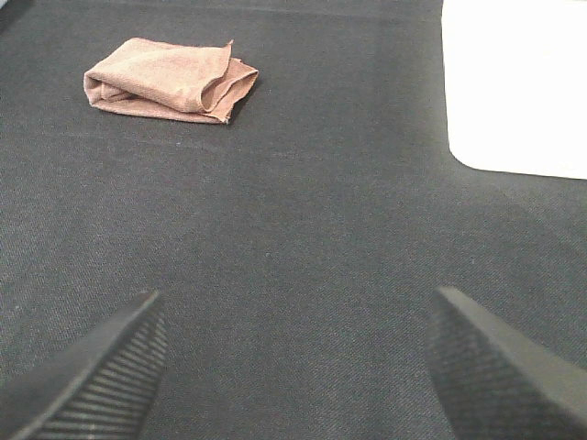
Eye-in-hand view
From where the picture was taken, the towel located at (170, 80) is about 0.525 m away.
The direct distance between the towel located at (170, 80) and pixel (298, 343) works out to 0.331 m.
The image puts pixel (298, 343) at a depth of 0.364 m.
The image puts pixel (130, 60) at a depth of 0.539 m.
